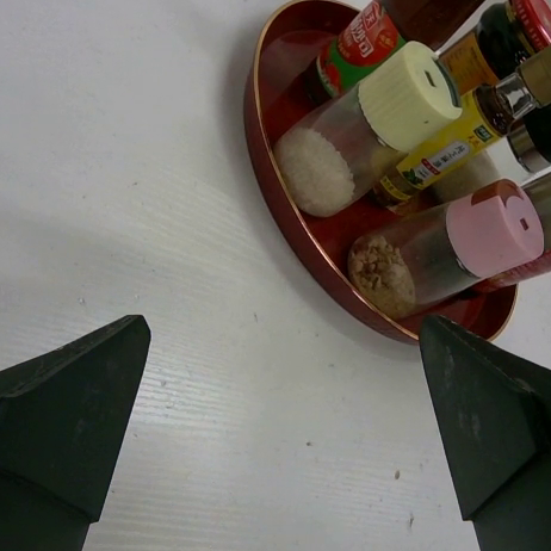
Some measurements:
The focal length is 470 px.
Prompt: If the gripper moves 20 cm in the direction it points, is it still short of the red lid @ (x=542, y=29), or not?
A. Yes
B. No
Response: A. Yes

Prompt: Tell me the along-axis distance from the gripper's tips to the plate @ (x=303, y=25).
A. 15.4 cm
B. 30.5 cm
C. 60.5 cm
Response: B. 30.5 cm

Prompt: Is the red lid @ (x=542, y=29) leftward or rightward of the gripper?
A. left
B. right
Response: B. right

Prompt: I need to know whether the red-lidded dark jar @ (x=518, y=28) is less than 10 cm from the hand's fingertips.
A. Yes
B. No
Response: B. No

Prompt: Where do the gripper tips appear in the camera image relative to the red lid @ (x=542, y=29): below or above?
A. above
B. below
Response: B. below

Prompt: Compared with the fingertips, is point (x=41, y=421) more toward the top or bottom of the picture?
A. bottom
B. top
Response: A. bottom

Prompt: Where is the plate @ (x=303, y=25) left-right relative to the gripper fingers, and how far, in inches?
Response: right: 0.4 in

